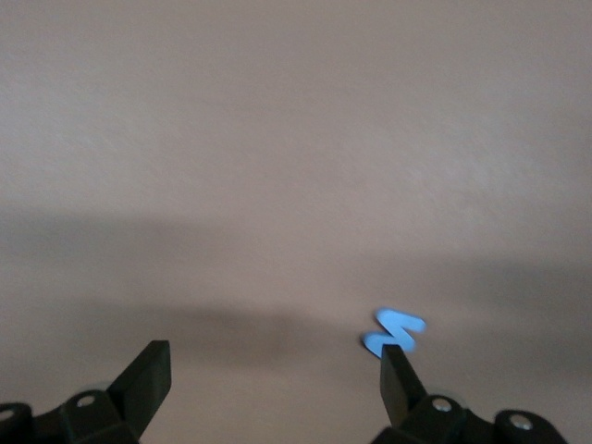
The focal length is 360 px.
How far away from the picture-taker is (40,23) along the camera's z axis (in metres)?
0.23

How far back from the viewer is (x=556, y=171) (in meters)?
0.25

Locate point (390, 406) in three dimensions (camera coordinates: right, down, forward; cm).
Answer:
(3.4, 6.7, 13.2)

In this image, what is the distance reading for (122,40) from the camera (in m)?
0.23

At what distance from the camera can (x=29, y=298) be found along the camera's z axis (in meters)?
0.23

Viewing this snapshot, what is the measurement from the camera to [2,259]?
0.23 meters

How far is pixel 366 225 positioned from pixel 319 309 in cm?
6.6

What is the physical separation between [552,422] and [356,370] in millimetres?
152

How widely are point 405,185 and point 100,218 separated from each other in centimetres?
20.5

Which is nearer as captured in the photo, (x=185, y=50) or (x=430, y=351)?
(x=185, y=50)

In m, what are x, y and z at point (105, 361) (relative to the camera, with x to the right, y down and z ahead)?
(-0.130, 0.091, 0.240)

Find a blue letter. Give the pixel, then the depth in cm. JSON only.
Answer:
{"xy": [393, 331], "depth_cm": 24.3}

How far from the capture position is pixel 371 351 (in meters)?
0.25

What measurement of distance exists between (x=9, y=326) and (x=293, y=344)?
0.619 feet

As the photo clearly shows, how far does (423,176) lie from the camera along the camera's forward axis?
24.5cm

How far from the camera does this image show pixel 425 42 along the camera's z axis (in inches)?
9.48
